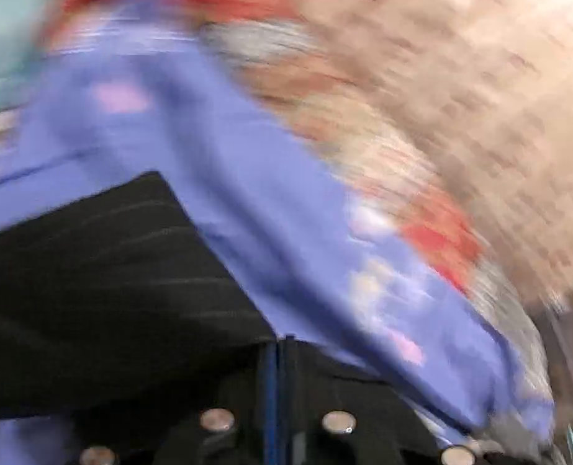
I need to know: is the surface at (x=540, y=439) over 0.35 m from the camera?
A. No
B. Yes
B
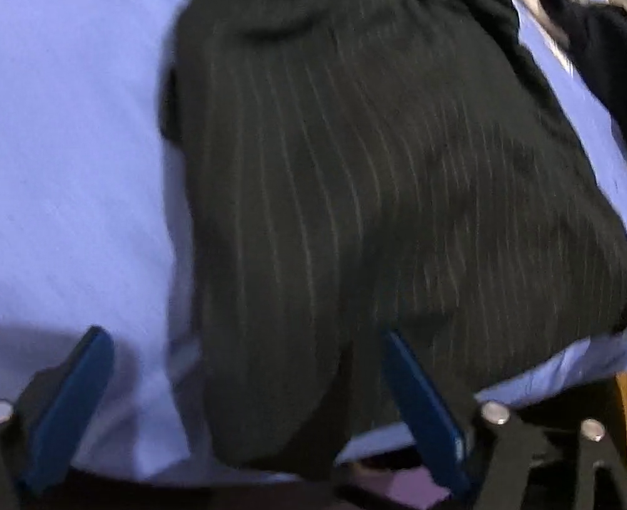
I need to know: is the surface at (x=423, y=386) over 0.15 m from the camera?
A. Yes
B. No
B
